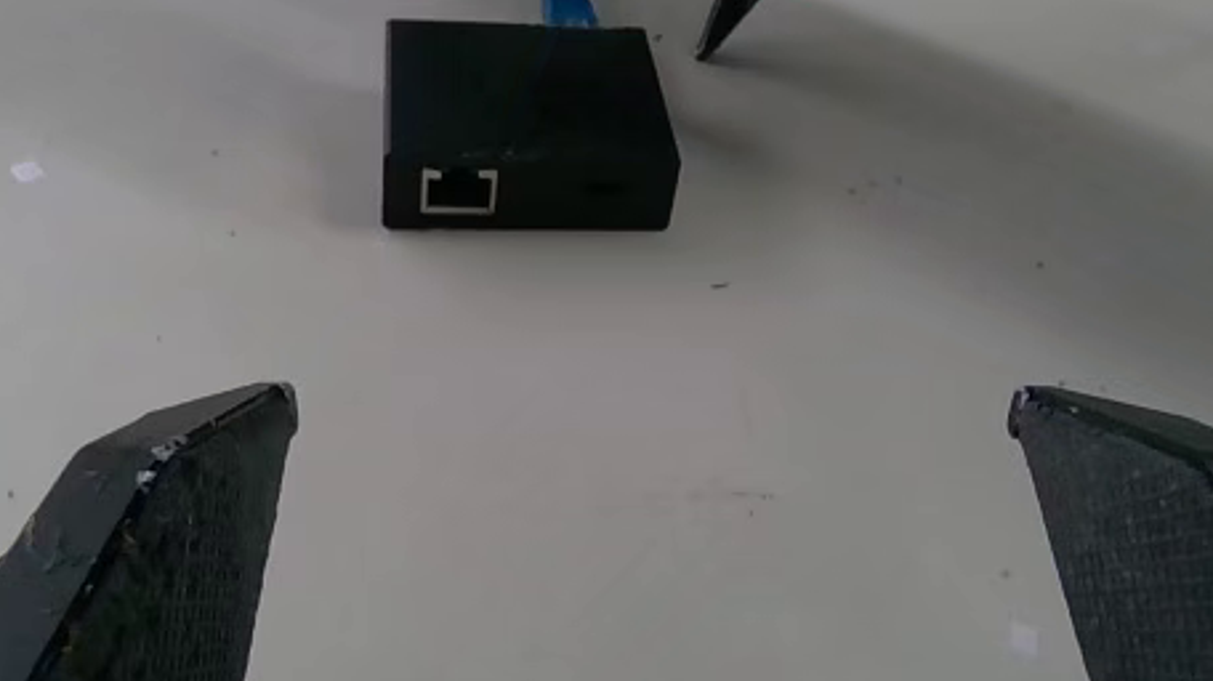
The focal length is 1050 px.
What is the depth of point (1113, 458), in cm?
8.5
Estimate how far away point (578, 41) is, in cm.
21.9
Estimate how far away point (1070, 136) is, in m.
0.237
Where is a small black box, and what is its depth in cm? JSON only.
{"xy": [517, 126], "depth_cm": 19.9}
